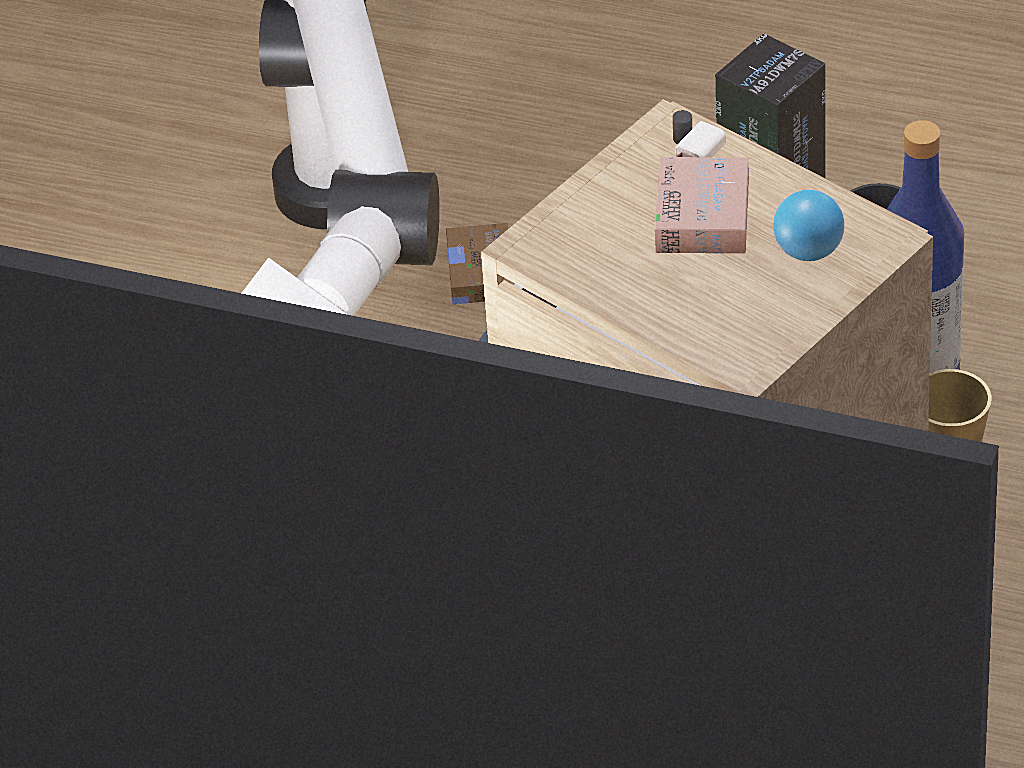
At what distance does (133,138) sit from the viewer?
13.133ft

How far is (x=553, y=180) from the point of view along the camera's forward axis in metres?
3.929

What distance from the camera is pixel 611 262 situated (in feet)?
10.944

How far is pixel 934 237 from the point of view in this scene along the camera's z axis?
3.545 meters

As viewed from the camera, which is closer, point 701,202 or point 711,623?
point 711,623

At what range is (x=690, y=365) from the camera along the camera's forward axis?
3248 millimetres

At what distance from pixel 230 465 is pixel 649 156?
0.515 metres

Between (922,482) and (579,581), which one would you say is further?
(579,581)

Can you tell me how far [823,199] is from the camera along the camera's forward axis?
3.295 m

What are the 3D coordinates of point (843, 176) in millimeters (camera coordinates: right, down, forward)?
(311, -195, 3911)

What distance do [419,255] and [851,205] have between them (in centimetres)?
45.0

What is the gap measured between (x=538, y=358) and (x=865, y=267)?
0.468 meters

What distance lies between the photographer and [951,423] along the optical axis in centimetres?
364.1

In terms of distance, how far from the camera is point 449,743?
10.679ft

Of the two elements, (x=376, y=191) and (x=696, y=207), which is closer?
(x=696, y=207)

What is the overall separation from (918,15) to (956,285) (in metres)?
0.552

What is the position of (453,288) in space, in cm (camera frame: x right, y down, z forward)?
(-5.3, -8.7, 380.1)
